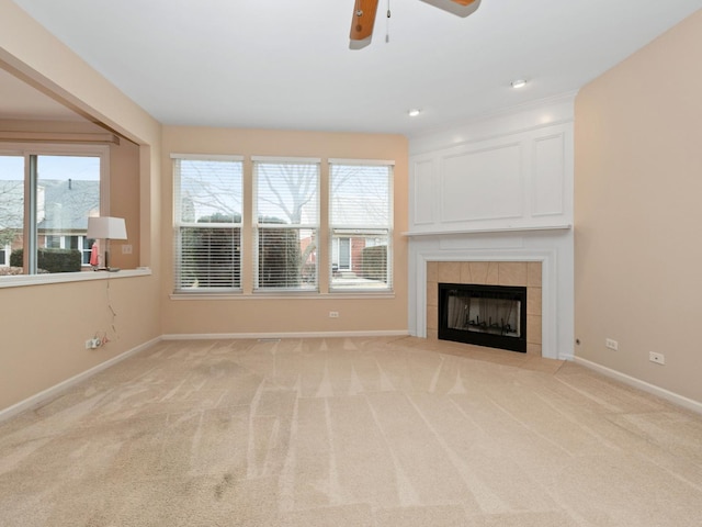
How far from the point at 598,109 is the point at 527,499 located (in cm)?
363

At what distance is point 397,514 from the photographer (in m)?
1.51

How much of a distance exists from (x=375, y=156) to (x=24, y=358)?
4.38 meters

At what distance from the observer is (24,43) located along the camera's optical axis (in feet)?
8.21

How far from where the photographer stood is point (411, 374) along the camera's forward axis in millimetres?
3373

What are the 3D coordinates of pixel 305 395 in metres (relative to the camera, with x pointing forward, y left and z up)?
(2.84, 0.38, -1.10)

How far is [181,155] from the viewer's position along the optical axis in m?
4.73

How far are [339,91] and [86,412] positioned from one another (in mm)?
3713

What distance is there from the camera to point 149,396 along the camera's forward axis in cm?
282

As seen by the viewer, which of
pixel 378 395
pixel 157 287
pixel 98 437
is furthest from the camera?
pixel 157 287

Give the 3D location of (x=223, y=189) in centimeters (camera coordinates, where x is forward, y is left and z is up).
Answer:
(488, 182, 105)

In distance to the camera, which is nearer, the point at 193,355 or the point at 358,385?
the point at 358,385

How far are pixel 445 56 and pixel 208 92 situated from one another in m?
2.52

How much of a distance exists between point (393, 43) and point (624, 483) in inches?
133

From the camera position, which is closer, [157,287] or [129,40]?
[129,40]

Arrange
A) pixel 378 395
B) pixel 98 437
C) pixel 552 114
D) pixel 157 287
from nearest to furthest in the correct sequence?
pixel 98 437 → pixel 378 395 → pixel 552 114 → pixel 157 287

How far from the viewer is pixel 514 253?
426cm

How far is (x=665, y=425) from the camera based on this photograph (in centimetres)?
232

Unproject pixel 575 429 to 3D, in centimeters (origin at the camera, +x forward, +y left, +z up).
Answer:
(227, -148, -110)

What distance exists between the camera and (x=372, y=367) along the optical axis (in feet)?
11.8

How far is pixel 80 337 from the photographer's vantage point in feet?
10.6

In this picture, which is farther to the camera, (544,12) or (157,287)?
(157,287)

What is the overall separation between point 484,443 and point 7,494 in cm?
250
